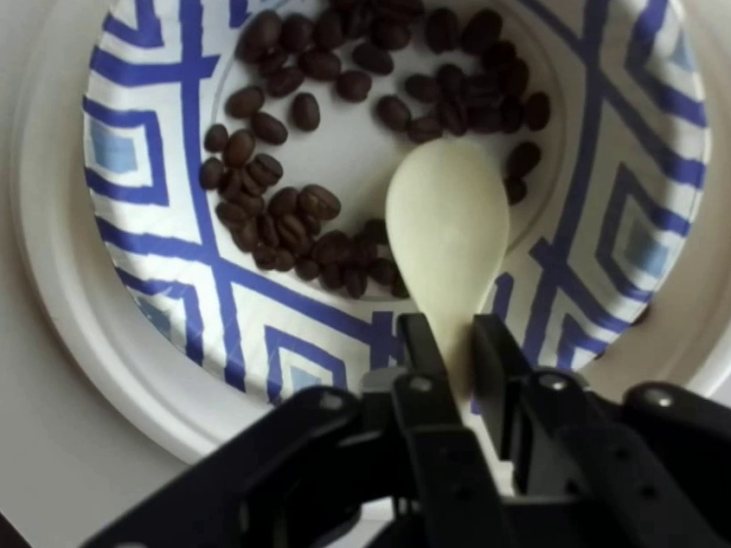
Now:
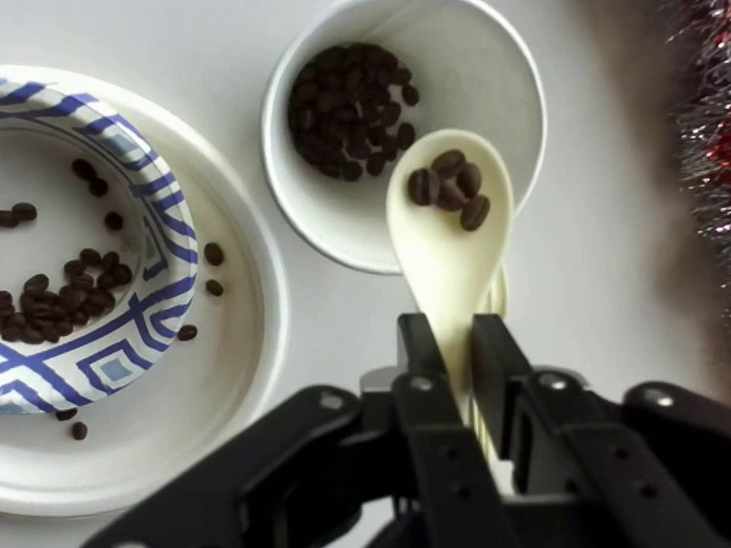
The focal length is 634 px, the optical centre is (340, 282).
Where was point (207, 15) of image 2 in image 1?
out of view
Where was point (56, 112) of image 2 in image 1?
out of view
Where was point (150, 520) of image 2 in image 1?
on the gripper
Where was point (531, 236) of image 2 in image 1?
out of view
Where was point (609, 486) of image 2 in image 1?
on the gripper
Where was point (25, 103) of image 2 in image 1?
out of view
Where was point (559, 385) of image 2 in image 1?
on the gripper
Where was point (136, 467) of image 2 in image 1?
hidden
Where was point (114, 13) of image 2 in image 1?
out of view
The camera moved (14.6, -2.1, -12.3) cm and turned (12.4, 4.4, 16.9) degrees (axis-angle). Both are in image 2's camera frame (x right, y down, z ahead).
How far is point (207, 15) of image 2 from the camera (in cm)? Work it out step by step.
Same point in image 1: out of view, so can't triangulate
Depth by eye ≈ 28.4 cm
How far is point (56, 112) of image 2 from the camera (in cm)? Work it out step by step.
Same point in image 1: out of view, so can't triangulate
Depth by eye ≈ 25.4 cm
